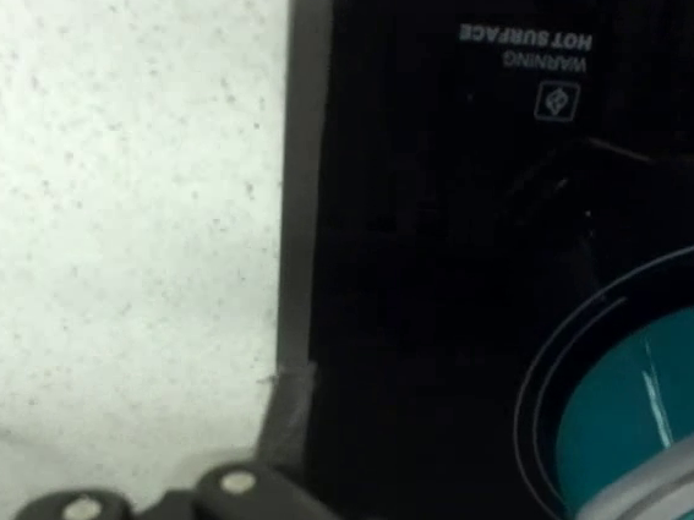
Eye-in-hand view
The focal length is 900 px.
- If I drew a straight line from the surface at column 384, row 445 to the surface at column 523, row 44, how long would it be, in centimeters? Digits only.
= 14.6
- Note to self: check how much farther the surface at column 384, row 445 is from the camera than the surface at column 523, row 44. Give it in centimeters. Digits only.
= 7.7
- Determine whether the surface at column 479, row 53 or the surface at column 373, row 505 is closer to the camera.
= surface at column 479, row 53
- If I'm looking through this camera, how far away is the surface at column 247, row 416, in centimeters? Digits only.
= 30.8
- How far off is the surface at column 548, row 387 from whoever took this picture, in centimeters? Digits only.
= 29.1
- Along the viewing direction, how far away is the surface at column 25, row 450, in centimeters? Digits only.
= 31.9
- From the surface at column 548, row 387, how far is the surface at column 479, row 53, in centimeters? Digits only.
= 11.6
